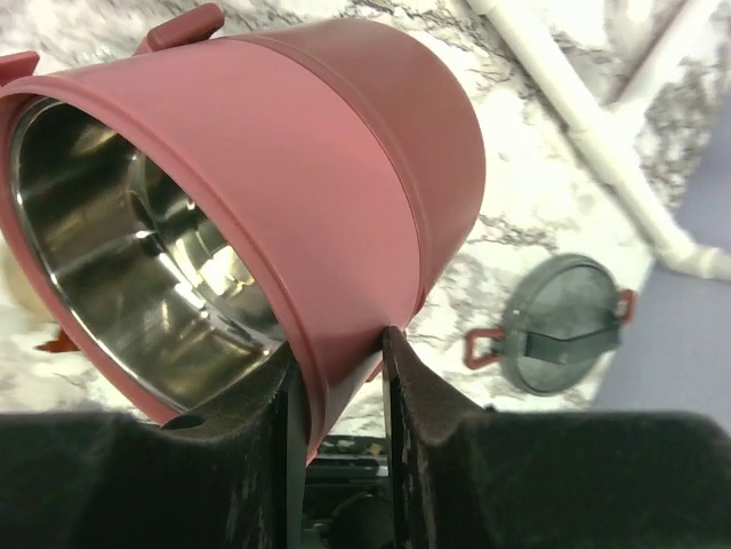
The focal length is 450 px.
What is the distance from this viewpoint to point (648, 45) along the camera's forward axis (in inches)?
15.42

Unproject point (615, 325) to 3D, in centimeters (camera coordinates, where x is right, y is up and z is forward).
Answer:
(24.1, -4.7, 43.5)

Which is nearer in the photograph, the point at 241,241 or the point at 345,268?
the point at 241,241

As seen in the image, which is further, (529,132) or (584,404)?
(584,404)

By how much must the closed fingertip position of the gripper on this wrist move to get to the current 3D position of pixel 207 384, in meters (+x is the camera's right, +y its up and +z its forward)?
(-0.066, -0.028, 0.048)

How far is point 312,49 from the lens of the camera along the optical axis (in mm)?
152

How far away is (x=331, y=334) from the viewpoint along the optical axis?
11.9 centimetres

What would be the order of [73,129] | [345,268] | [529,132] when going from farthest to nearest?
[529,132], [73,129], [345,268]

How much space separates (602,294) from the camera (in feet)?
1.47

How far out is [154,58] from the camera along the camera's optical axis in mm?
128

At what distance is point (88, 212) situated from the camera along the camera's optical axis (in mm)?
177

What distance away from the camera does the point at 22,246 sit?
0.17 metres

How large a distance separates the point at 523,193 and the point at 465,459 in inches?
14.74

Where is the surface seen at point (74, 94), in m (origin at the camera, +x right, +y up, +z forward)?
(-0.071, 0.044, 0.106)

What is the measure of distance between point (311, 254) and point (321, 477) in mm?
315

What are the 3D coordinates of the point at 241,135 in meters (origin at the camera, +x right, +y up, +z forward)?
(-0.032, 0.036, 0.114)

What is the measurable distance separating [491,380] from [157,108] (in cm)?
39.2

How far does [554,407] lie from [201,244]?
43.1 centimetres

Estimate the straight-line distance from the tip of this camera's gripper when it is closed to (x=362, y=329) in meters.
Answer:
0.02

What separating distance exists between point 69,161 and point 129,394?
0.321 ft

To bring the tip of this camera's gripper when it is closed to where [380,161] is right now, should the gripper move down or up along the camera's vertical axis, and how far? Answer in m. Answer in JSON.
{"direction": "up", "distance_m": 0.056}

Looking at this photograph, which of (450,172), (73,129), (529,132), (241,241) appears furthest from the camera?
(529,132)

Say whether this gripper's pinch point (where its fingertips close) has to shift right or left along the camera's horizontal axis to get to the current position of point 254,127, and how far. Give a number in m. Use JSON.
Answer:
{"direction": "left", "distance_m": 0.024}

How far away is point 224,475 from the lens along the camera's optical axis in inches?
2.07

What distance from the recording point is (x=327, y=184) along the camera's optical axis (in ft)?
0.41

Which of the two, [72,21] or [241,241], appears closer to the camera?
[241,241]
